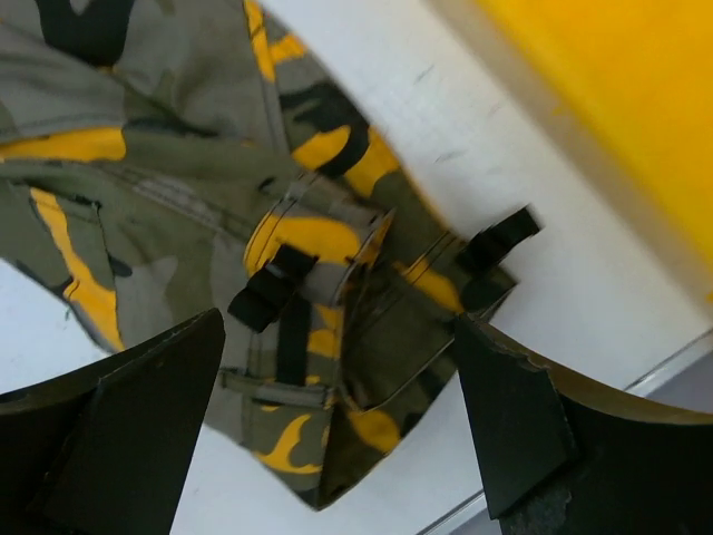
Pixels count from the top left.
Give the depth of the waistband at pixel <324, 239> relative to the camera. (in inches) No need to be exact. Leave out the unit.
7
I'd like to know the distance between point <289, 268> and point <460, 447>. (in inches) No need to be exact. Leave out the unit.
7
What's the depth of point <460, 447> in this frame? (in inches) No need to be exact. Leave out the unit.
11
